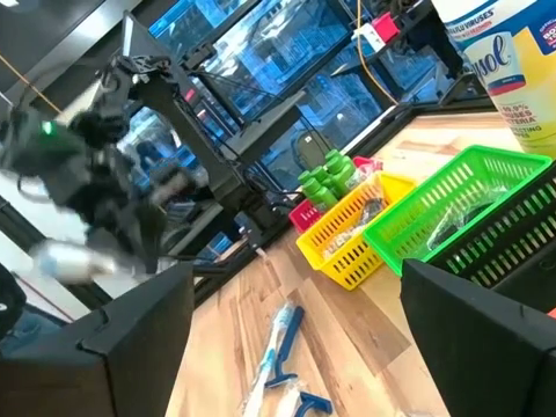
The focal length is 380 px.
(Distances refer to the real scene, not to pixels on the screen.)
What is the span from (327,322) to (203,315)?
0.345 metres

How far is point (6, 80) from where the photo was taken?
10.091 feet

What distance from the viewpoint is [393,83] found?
11.253 feet

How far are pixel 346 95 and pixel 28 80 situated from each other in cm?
280.2

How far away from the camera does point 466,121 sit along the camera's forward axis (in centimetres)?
59.2

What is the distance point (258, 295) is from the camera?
61.2cm

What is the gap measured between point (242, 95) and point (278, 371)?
3.297 metres

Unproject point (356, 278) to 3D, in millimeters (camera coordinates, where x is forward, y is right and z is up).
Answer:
(441, 91, -82)

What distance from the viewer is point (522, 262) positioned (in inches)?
12.12

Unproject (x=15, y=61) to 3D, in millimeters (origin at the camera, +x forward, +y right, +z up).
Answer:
(3063, -2200, 1229)

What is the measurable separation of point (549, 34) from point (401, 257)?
0.238 m

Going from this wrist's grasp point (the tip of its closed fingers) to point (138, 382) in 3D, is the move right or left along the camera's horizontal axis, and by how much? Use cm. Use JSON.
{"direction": "left", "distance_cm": 3.4}

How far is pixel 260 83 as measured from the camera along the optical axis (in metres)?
3.464

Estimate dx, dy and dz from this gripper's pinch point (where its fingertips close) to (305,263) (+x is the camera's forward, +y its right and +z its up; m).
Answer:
(0.478, 0.035, -0.067)

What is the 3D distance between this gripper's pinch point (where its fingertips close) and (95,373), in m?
0.065

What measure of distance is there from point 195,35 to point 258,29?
1.876 feet

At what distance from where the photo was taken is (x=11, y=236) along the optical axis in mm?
676

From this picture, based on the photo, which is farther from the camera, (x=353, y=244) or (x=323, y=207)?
(x=323, y=207)

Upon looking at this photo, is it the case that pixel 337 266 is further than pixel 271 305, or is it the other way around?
pixel 271 305

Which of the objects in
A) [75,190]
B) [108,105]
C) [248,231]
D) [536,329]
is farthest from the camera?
[248,231]

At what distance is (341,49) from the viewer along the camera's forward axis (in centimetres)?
347.7

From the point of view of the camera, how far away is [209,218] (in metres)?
1.113

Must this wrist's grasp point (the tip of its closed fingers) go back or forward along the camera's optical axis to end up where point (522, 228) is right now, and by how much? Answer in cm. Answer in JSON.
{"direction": "forward", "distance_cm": 19.5}

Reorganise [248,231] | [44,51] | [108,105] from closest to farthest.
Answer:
[108,105]
[248,231]
[44,51]

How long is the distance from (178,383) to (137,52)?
1070mm

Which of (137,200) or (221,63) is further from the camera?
(221,63)

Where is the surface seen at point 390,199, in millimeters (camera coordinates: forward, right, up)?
(521, 155, 12)
